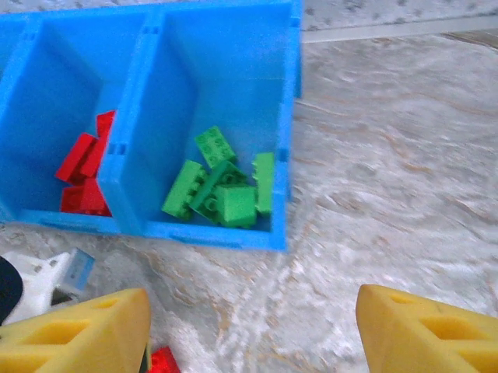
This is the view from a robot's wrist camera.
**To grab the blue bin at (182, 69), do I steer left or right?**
left

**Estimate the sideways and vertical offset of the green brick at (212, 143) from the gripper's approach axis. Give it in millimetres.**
left by 44mm, then down by 33mm

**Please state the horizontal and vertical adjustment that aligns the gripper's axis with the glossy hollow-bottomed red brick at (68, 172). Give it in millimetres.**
left by 218mm, then down by 67mm

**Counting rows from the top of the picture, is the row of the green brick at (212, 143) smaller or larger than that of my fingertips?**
smaller

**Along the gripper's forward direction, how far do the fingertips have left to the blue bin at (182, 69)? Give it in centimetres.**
31.2cm

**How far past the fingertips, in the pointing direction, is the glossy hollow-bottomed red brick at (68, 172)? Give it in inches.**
10.5in

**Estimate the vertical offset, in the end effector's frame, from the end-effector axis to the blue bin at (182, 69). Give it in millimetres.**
up by 45mm

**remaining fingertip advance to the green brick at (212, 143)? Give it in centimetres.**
27.3cm

